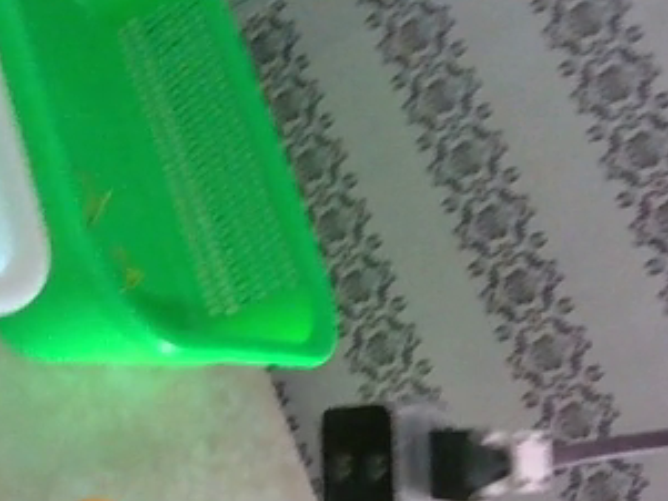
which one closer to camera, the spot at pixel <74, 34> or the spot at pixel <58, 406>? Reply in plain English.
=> Between the spot at pixel <74, 34> and the spot at pixel <58, 406>, the lens is nearest to the spot at pixel <58, 406>.
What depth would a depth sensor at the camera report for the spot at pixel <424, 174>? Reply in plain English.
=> In camera coordinates, the spot at pixel <424, 174> has a depth of 76.0 cm.
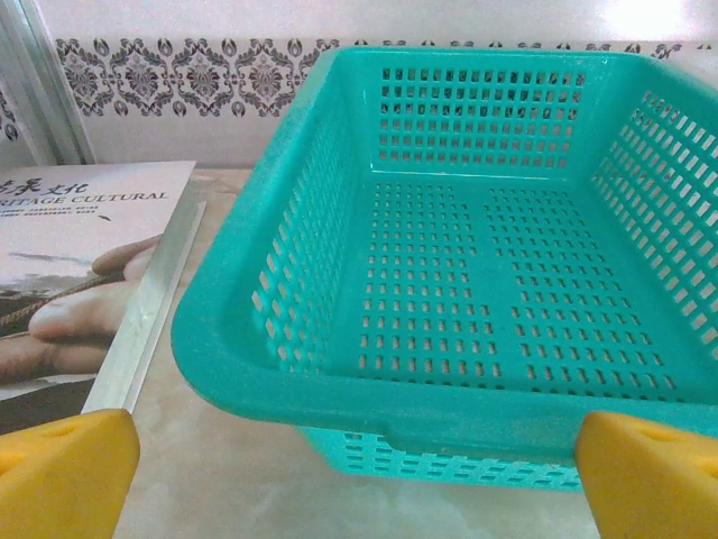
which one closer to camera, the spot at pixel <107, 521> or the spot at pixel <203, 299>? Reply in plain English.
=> Between the spot at pixel <107, 521> and the spot at pixel <203, 299>, the lens is nearest to the spot at pixel <107, 521>.
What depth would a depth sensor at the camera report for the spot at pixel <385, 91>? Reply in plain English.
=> In camera coordinates, the spot at pixel <385, 91> has a depth of 37.9 cm.
